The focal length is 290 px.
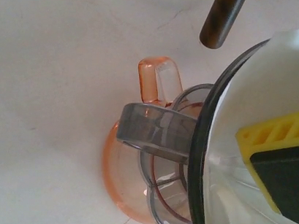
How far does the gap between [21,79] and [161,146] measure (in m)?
0.168

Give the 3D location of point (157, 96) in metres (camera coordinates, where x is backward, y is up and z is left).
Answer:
(-0.234, 0.012, -0.006)

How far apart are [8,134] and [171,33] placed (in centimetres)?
16.4

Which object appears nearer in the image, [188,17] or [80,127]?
[80,127]

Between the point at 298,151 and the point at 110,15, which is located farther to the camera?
the point at 110,15

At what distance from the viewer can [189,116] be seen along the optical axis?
9.7 cm

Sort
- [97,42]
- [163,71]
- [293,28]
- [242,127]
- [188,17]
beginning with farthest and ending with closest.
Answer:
1. [293,28]
2. [188,17]
3. [97,42]
4. [163,71]
5. [242,127]

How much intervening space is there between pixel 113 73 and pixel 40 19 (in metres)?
0.070

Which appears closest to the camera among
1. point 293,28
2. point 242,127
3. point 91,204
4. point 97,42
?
point 242,127

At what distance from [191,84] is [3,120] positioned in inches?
6.33

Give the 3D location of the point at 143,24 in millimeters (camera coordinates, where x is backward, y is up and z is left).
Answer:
(-267, 79, 5)

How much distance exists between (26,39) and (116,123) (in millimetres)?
94

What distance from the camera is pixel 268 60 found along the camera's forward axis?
0.100 m

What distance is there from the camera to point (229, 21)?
0.228 metres

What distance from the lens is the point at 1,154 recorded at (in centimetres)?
21.3

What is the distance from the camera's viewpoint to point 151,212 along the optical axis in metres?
0.153

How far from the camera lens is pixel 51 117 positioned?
9.00 inches

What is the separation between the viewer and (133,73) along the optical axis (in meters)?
0.256

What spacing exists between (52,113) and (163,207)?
0.123 metres

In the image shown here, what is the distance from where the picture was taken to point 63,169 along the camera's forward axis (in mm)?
225

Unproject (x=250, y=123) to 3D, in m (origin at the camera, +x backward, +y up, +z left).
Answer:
(-0.123, -0.005, -0.045)

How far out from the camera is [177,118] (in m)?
0.097

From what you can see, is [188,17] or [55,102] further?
[188,17]
